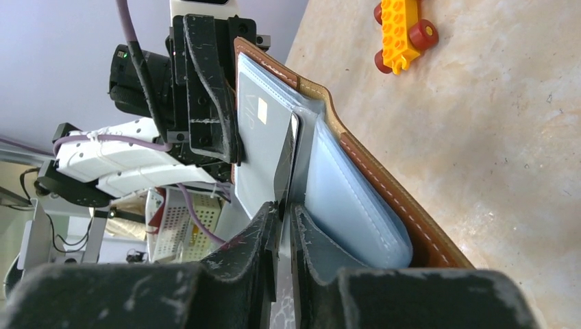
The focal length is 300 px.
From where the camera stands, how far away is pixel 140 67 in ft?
0.82

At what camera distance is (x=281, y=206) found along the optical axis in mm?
145

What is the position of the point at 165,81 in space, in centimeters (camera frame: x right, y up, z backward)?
(-12.1, 8.2, -28.5)

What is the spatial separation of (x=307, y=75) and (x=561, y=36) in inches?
15.18

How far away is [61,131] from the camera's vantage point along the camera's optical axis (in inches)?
17.00

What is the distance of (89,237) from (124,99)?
0.58 metres

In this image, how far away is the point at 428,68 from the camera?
290 mm

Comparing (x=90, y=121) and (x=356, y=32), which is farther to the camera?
(x=90, y=121)

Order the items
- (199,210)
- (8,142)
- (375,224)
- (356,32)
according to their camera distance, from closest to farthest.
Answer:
(375,224) < (356,32) < (8,142) < (199,210)

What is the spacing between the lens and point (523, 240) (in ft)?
0.63

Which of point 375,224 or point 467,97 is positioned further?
point 467,97

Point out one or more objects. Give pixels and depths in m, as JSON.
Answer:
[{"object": "chip card", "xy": [259, 129], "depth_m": 0.152}]

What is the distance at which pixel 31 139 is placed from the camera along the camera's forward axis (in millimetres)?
640

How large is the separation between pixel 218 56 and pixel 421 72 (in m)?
0.20

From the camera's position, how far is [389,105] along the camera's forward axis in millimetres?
330

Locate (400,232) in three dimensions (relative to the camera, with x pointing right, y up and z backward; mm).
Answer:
(32, -19, -86)

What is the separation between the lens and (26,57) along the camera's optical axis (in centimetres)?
56.0

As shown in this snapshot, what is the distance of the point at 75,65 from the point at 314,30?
1.573 feet
